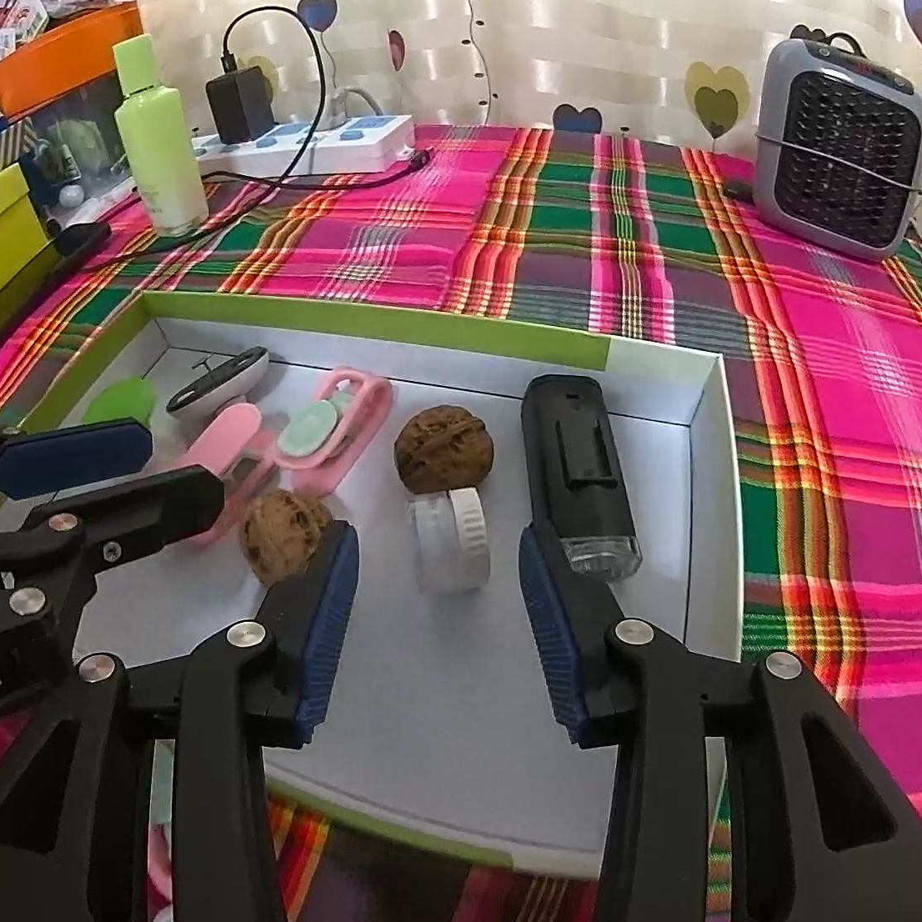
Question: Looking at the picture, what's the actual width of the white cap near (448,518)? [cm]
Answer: It's about 1.8 centimeters across.

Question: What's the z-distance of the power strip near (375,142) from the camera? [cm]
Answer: I'd say 33.7 centimeters.

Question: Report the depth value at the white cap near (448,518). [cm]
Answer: Somewhere near 12.6 centimeters.

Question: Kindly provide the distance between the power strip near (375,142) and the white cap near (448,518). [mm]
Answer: Straight line: 309 millimeters.

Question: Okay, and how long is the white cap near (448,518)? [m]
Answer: It's about 0.026 meters long.

